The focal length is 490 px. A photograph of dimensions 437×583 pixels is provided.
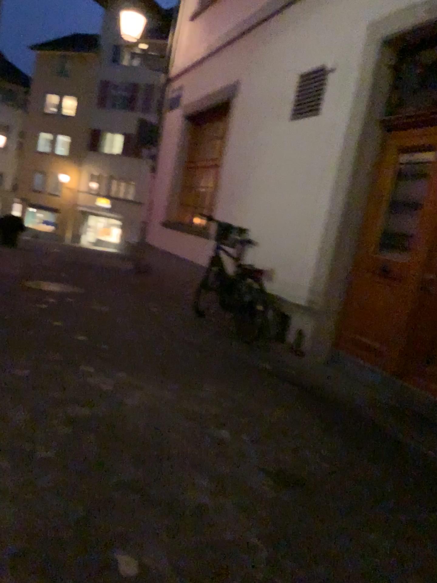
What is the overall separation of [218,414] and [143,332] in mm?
1742

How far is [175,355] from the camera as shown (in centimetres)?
408

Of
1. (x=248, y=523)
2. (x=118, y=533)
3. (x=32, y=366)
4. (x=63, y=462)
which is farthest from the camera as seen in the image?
(x=32, y=366)

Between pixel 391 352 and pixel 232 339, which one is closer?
pixel 391 352

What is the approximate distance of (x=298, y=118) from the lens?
4766 mm

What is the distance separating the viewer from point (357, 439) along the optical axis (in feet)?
9.87

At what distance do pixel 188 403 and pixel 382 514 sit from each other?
1336 millimetres

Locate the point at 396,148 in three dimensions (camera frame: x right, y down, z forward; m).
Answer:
(1.49, -1.15, 4.08)

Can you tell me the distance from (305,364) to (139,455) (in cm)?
227

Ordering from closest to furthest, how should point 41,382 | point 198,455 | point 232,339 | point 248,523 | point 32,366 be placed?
point 248,523 → point 198,455 → point 41,382 → point 32,366 → point 232,339

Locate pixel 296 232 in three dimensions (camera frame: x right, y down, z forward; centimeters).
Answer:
(74, -50, 462)

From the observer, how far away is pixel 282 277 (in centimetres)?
468

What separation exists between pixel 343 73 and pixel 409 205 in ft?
4.35

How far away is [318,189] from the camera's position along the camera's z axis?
4.36m

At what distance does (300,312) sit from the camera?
4.47 meters

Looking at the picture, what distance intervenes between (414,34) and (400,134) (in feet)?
2.51

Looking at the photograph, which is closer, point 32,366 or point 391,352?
point 32,366

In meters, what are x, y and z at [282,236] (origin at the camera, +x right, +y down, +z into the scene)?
(0.63, -0.47, 4.80)

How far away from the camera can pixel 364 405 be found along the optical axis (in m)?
3.56

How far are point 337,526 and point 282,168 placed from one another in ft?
11.9

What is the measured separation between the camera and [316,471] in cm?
250

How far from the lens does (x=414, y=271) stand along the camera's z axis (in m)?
3.78

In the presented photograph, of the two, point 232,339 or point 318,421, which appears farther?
point 232,339
